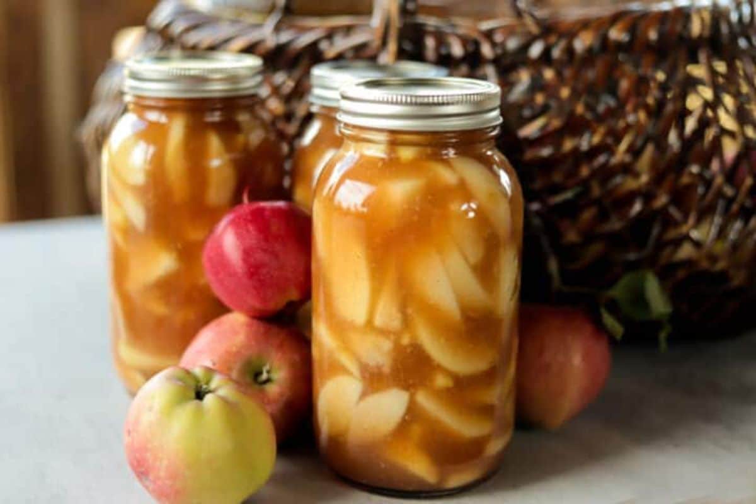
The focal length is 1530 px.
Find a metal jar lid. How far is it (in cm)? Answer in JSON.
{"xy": [422, 104], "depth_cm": 65.6}
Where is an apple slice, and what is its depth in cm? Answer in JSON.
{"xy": [348, 273], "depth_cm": 68.1}
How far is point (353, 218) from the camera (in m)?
0.674
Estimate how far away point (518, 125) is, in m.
0.807
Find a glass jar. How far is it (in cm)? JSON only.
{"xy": [415, 286], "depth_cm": 67.1}
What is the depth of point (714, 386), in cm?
82.1
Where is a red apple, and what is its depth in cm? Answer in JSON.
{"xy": [259, 365], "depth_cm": 73.2}
